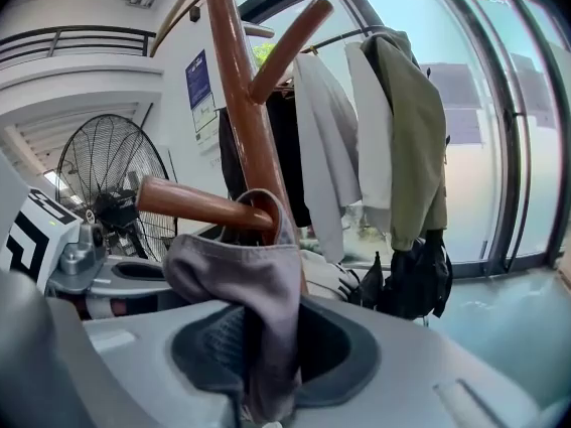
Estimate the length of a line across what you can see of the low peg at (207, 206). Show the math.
True span ≈ 1.8 cm
Opposite edges: (205, 222), (210, 194)
Apparent span = √((210 − 205)² + (222 − 194)²) = 28 px
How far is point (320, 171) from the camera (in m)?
0.45
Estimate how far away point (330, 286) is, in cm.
73.2
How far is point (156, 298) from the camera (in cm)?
8.0
